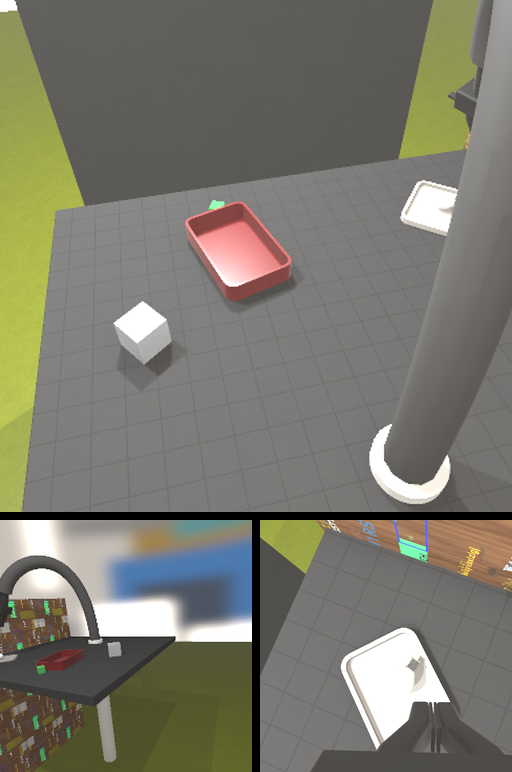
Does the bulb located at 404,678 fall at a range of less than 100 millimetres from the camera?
No.
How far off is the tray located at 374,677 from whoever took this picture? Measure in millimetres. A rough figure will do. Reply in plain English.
317 millimetres, roughly.
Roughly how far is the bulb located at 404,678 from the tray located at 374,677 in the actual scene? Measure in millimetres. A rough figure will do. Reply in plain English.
It comes to 50 millimetres.
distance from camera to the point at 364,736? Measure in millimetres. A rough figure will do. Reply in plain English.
Estimated at 314 millimetres.
